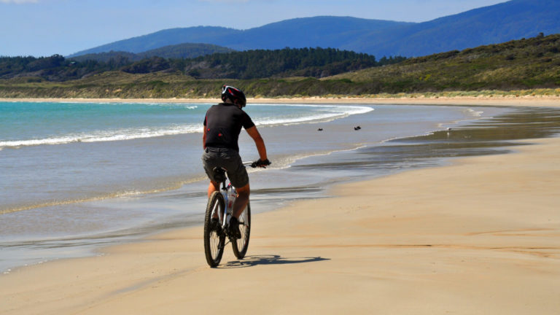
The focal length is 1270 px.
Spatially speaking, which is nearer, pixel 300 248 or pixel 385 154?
pixel 300 248

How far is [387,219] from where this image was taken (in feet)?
52.8

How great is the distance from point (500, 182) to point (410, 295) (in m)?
13.4

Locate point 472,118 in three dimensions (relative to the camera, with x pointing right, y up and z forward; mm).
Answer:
(10795, 2184, 71312)

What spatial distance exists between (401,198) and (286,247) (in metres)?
5.97

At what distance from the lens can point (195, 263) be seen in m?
12.1

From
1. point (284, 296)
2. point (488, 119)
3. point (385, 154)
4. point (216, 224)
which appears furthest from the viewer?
point (488, 119)

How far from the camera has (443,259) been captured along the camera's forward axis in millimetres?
10898

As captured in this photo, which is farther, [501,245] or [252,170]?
[252,170]

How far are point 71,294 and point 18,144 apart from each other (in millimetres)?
40463

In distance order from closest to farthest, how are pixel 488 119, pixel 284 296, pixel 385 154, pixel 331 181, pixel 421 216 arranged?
pixel 284 296 → pixel 421 216 → pixel 331 181 → pixel 385 154 → pixel 488 119

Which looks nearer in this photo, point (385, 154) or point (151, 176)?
point (151, 176)

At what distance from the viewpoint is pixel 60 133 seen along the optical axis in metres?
66.1

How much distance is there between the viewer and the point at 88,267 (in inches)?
472

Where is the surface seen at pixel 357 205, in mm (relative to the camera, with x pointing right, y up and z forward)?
(1115, -696, 18297)

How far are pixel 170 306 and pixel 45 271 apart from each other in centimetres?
359

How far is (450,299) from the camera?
8211 millimetres

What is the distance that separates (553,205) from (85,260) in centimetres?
654

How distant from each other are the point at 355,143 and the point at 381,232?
96.5 ft

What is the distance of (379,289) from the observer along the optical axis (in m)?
8.80

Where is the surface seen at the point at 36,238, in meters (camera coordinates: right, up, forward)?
(-2.94, -0.98, 15.42)

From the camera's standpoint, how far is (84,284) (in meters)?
10.7

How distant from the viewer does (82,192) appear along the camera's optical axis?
22766mm
